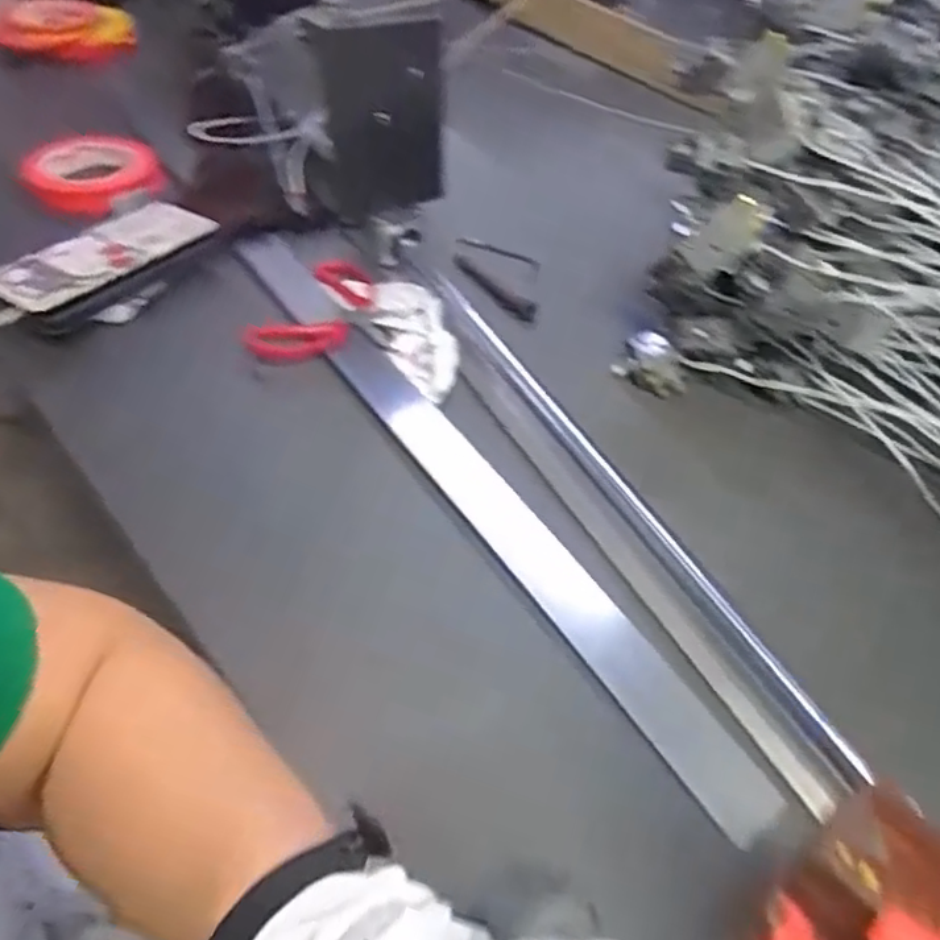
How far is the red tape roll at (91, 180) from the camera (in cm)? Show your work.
Endpoints: (17, 175), (165, 175)
Actual span ≈ 13.8 cm
Apparent span = 165 - 17 = 148 px
Focal length ≈ 780 px
Depth = focal length · actual span / apparent span = 780 · 13.8 / 148 = 72.7 cm
